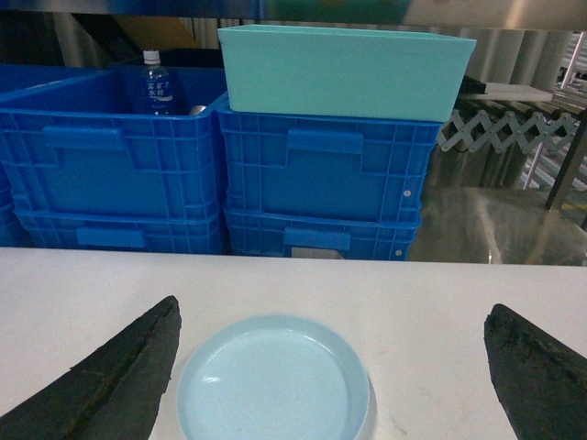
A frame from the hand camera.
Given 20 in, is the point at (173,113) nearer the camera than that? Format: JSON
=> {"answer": false}
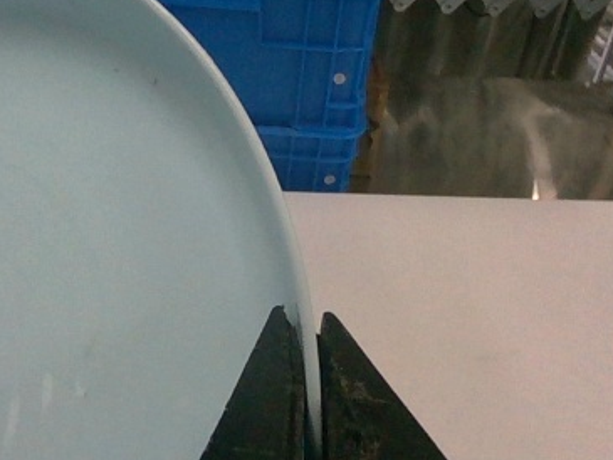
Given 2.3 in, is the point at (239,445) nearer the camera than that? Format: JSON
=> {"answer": false}
